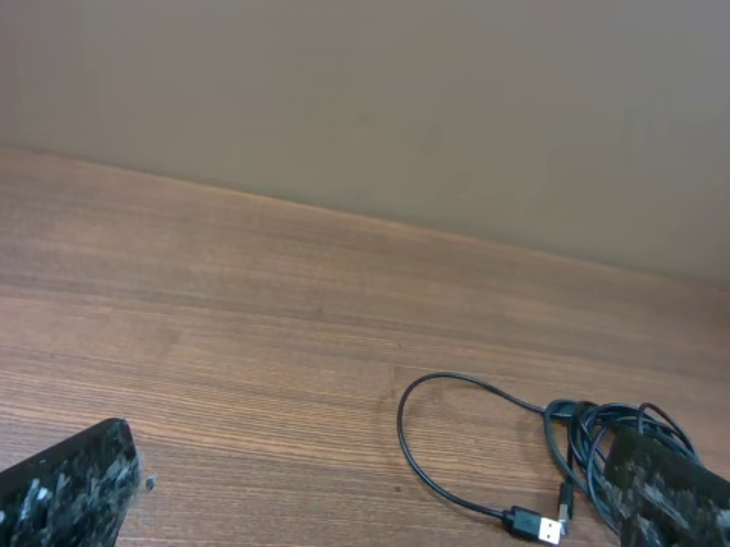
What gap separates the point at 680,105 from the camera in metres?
0.58

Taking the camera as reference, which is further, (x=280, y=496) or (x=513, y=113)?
(x=513, y=113)

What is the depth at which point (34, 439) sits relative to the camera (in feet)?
0.88

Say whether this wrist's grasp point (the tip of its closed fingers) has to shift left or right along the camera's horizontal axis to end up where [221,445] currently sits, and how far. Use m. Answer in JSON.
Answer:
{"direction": "left", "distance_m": 0.086}

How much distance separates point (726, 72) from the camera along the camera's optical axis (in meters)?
0.56

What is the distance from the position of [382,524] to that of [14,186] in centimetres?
48.5

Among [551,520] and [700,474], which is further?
[551,520]

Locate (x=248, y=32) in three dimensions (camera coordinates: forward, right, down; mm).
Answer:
(533, -125, -260)

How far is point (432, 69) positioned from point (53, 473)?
0.56m

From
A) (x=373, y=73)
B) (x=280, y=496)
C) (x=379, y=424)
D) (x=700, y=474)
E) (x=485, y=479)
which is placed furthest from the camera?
(x=373, y=73)

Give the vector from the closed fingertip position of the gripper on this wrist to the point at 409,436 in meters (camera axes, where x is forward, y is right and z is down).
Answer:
(0.234, 0.029, 0.075)

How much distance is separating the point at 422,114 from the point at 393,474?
16.60 inches

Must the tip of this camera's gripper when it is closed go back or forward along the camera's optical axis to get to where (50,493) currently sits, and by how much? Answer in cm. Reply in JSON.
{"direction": "back", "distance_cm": 2.3}

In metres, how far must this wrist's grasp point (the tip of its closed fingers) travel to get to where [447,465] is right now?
0.24

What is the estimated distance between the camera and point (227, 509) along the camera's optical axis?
25.8 cm

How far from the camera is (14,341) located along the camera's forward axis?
1.070 ft

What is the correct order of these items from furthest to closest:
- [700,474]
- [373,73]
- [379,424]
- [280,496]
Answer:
[373,73] → [379,424] → [280,496] → [700,474]

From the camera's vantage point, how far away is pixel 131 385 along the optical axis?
1.037ft

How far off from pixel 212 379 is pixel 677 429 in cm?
35.9

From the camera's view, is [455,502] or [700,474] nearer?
[700,474]

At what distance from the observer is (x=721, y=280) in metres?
0.70

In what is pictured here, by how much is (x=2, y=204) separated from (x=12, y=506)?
19.83 inches

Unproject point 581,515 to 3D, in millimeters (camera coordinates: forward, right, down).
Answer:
(303, 136, 152)

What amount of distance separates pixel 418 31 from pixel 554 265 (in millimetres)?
327

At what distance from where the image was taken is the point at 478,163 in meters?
0.61

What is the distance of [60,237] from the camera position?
439mm

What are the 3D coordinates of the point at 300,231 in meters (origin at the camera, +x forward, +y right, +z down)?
(0.550, -0.071, -0.046)
